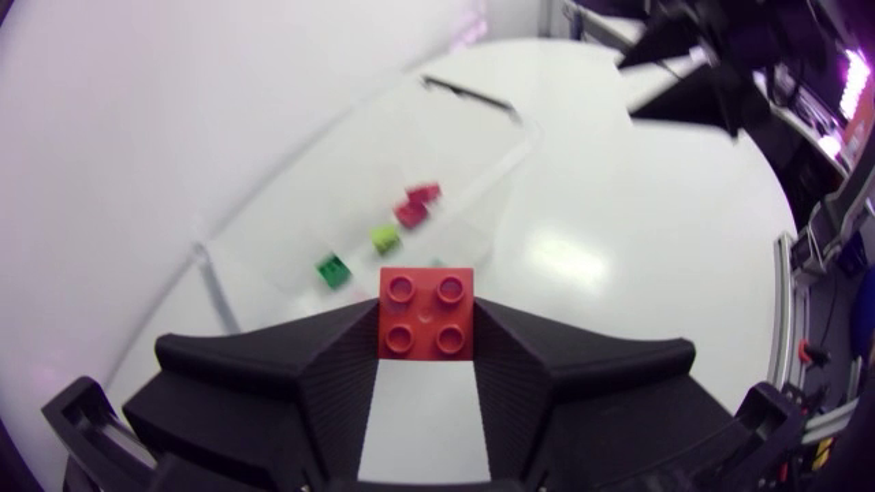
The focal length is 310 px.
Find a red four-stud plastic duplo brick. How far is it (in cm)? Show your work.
Location: (427, 313)
Opposite edges: (425, 268), (425, 360)
Size in pixels = 360 - 268 = 92 px
Actual size ≈ 3.1 cm
Distance = focal length · actual size / size in pixels = 310 · 3.1 / 92 = 10.4 cm
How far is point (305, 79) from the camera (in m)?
0.497
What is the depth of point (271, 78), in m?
0.438
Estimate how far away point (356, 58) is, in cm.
56.6
